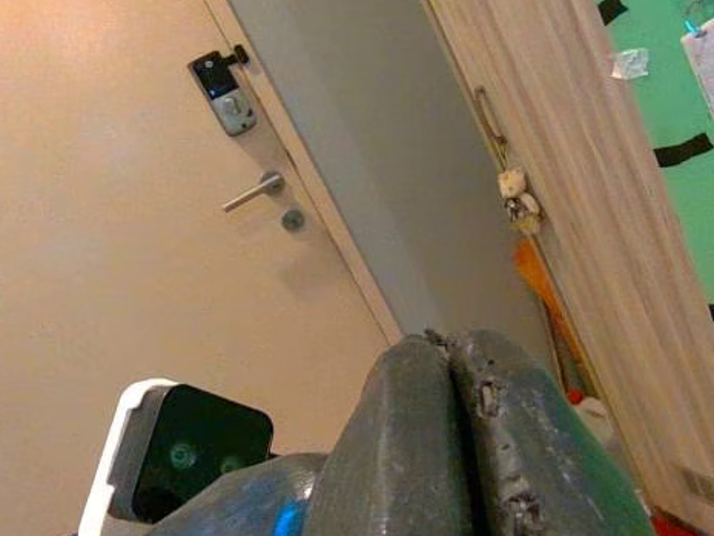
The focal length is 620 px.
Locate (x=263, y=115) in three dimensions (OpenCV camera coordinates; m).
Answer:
(-0.205, -0.334, 1.390)

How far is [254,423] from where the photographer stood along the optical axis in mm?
211

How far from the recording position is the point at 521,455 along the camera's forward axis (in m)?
0.063

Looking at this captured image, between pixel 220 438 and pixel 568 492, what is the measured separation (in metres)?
0.162

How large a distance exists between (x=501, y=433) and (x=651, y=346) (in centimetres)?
92.4

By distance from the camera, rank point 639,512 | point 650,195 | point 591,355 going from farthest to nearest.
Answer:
point 591,355 → point 650,195 → point 639,512

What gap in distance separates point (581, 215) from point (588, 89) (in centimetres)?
20.3

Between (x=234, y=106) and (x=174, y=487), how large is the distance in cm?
127.8

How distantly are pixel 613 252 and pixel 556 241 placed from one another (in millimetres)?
130

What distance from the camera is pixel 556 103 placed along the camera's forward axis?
83.2 centimetres

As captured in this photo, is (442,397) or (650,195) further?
(650,195)

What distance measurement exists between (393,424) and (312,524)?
14mm

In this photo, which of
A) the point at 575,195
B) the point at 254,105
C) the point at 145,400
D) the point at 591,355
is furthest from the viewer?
the point at 254,105

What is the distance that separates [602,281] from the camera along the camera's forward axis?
36.39 inches

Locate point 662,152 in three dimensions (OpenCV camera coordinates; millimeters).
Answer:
(253, -96, 498)

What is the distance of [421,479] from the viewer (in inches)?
2.40

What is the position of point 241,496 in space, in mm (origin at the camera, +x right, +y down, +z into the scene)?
(-22, 44, 119)

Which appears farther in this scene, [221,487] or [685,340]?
[685,340]

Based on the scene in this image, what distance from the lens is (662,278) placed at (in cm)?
79.8

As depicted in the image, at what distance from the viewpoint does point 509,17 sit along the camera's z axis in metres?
0.840

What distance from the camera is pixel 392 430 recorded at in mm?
66

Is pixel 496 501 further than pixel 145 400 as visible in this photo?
No

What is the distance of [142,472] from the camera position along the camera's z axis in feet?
0.612
